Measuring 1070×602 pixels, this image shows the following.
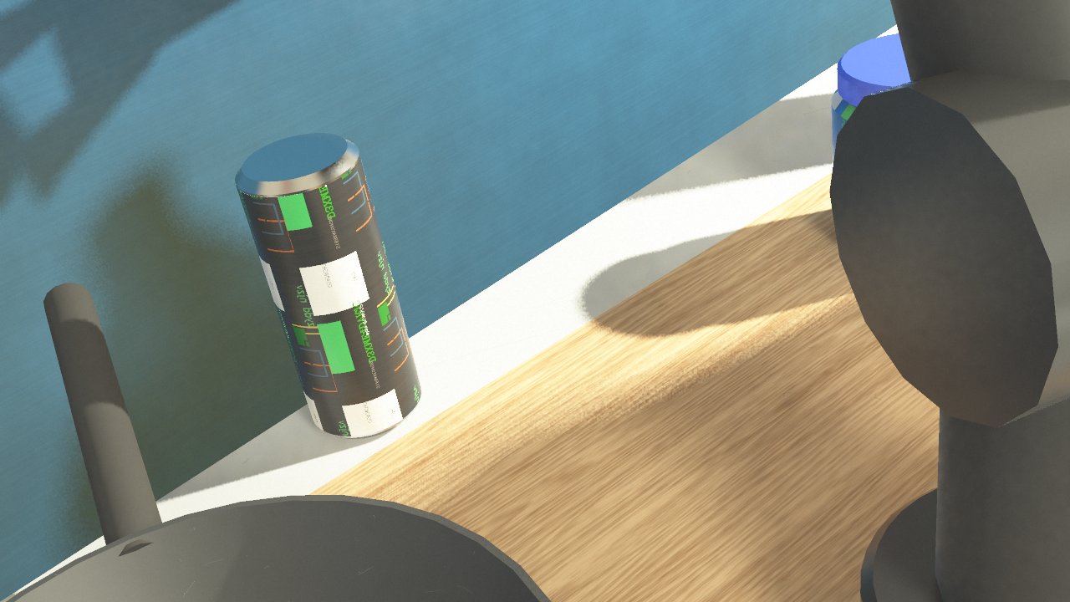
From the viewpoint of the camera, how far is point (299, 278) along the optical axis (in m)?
0.494

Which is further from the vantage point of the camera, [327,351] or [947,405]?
[327,351]

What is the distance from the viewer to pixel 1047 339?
0.252 metres

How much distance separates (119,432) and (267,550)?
90 mm

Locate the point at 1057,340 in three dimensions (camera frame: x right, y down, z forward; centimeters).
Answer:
(11.1, 0.8, 24.9)

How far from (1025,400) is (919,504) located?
0.146 m

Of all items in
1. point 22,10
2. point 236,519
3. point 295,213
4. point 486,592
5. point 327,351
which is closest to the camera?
point 486,592

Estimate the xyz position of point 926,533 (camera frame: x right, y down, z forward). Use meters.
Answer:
(0.130, 0.077, 0.392)

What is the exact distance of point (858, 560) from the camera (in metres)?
0.433

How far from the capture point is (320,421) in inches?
21.36

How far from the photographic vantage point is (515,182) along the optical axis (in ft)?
3.276

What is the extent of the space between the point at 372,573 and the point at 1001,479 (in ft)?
0.744

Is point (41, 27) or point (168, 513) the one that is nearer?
point (168, 513)

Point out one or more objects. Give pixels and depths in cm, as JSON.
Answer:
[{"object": "can", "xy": [331, 283], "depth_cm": 49.5}]

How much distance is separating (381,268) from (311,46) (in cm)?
35.9

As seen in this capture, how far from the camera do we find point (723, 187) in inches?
27.29

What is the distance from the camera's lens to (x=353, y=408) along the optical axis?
529 mm

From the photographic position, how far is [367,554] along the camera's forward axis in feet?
1.430
